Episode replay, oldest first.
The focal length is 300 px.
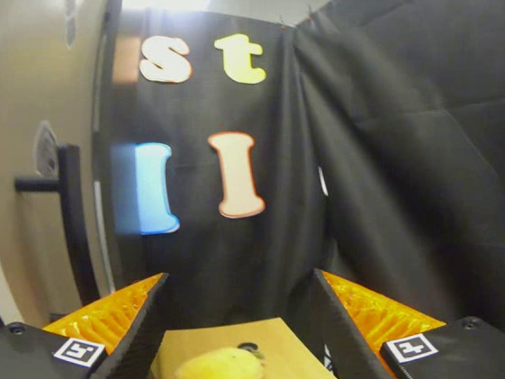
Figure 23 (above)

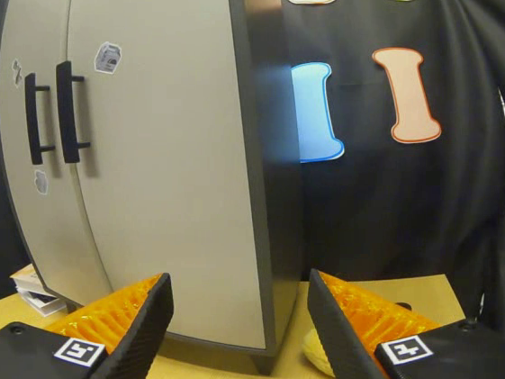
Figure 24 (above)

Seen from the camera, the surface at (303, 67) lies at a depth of 0.651 metres.
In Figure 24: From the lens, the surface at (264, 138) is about 0.282 metres away.
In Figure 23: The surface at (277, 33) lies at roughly 1.136 metres from the camera.
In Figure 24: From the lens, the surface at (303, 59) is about 0.677 metres away.
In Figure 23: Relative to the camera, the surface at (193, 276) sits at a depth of 0.808 metres.
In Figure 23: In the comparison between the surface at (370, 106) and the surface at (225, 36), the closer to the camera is the surface at (370, 106).
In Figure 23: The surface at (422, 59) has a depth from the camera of 0.555 metres.
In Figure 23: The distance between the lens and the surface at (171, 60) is 0.856 metres.
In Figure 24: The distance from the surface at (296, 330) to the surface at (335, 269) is 0.278 metres.
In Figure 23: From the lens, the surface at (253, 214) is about 0.912 metres away.
